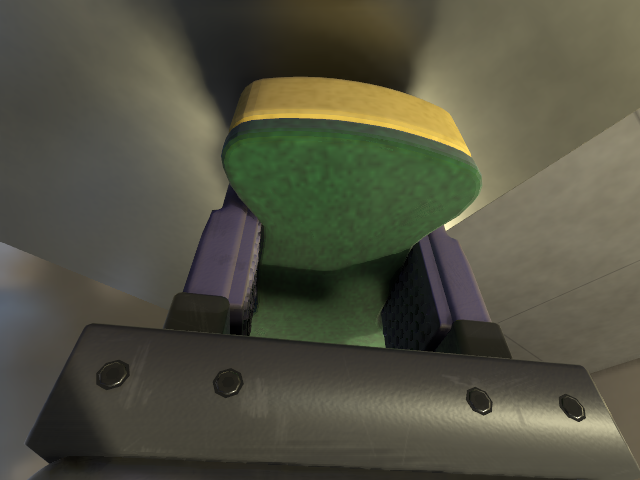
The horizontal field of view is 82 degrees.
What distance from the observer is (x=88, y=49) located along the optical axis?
0.119 m

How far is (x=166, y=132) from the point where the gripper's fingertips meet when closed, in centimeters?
7.0

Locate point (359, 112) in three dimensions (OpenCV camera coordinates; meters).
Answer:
(0.009, -0.030, 0.087)

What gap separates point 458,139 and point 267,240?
0.056 metres

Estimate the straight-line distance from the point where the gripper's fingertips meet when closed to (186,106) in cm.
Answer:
6.5

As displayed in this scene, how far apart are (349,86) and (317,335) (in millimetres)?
86

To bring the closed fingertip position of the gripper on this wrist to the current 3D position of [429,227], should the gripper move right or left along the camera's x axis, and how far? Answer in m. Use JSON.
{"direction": "right", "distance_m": 0.026}

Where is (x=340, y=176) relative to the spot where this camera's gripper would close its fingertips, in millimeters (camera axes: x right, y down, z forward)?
(2, -8, -45)

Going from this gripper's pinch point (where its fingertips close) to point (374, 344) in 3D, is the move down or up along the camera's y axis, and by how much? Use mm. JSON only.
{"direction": "down", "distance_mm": 46}

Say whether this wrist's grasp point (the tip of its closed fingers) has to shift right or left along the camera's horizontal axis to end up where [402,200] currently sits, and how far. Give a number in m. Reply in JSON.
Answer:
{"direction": "right", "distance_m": 0.018}

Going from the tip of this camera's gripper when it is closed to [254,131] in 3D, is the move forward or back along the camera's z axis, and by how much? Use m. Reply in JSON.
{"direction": "back", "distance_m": 0.052}

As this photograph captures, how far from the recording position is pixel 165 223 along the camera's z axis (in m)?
0.173

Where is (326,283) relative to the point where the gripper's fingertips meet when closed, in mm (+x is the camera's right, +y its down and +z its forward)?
(-1, 20, -17)

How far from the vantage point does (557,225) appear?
1.263 metres

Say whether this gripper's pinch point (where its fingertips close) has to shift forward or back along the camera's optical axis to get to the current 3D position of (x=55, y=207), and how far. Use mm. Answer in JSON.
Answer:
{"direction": "forward", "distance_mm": 35}

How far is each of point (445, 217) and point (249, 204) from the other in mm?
50

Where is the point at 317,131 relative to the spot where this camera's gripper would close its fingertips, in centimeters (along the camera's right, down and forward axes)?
(-0.3, -1.7, -5.2)

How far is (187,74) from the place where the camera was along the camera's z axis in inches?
4.92

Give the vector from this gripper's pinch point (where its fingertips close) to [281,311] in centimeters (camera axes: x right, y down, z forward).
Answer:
(-1.6, 3.1, -0.6)

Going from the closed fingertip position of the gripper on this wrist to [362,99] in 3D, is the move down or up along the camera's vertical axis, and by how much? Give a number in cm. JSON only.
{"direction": "up", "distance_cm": 2.9}
